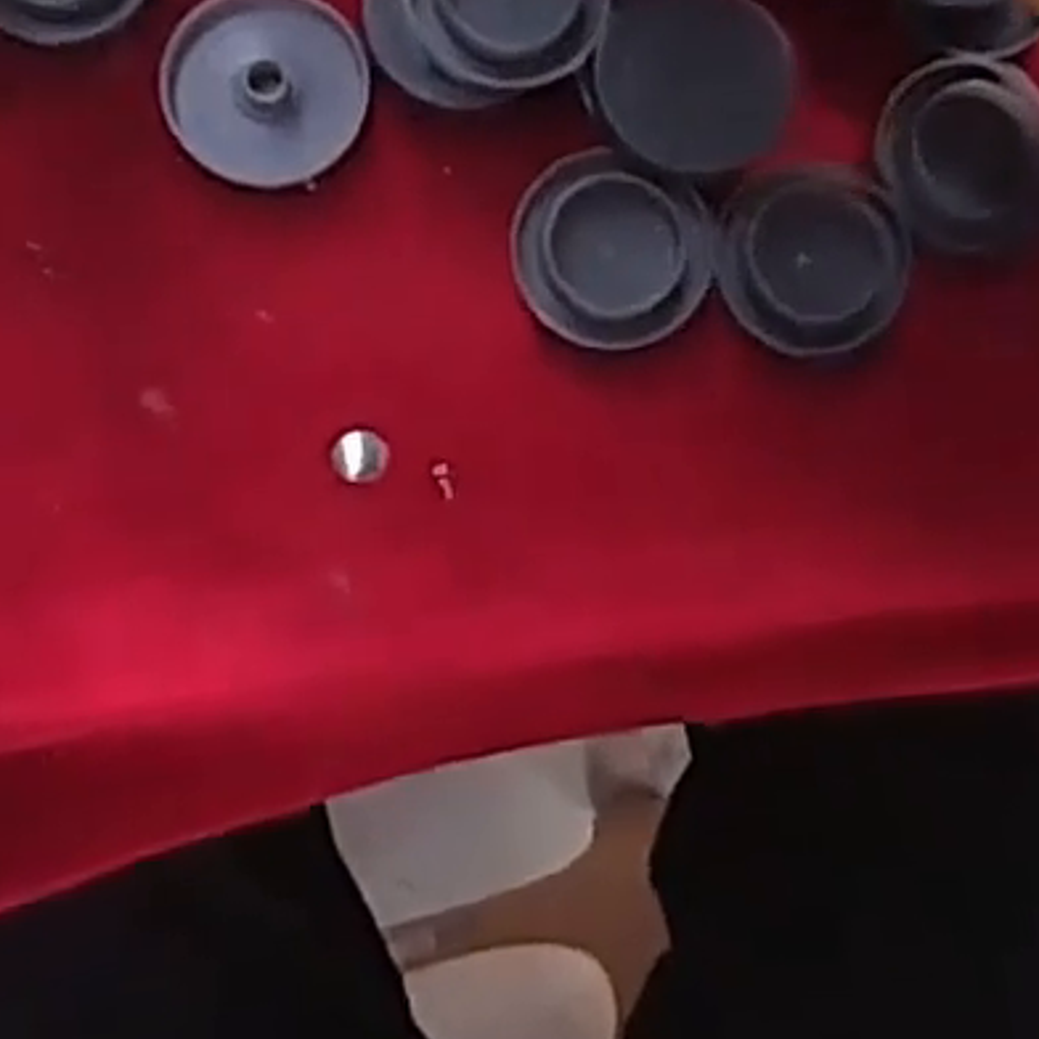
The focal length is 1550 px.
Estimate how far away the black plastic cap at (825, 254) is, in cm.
26.5
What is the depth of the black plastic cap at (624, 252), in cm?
26.3
